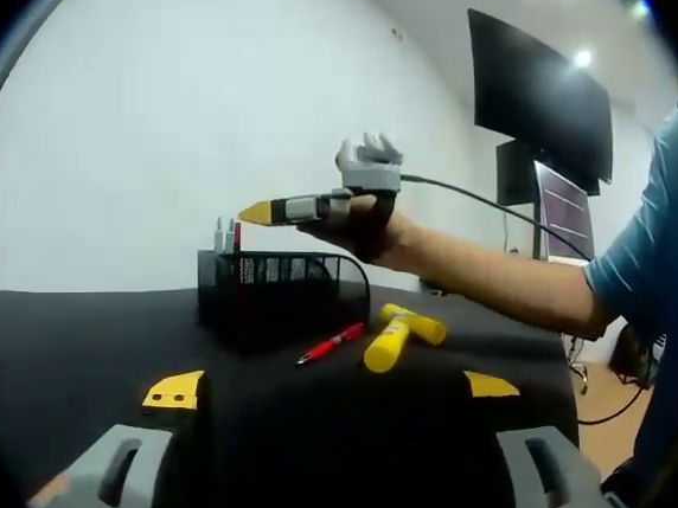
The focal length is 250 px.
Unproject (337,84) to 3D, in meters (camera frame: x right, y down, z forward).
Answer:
(-0.005, -0.650, 0.805)

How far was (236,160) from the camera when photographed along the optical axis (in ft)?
1.93

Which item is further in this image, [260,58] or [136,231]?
[260,58]

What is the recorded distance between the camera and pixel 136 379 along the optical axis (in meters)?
0.13

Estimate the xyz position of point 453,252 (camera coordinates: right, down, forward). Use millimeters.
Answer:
(119, -2, 243)

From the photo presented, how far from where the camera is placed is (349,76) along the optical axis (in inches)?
33.19

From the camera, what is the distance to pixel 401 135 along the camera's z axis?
3.619 feet

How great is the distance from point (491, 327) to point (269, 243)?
579 mm

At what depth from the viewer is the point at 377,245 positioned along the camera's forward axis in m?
0.27

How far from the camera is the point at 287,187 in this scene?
70.9 cm

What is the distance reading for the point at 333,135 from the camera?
0.81 meters

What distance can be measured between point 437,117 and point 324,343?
5.362ft

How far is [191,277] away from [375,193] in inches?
19.38

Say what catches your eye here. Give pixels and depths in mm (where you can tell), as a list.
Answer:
- red pen [332,343]: 259 mm
- black table [59,338]
- black mesh holder [279,291]

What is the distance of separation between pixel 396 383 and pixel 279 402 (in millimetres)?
99

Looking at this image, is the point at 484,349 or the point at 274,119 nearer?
the point at 484,349

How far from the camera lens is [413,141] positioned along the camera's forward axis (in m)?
1.18

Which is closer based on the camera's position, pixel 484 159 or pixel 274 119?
pixel 274 119
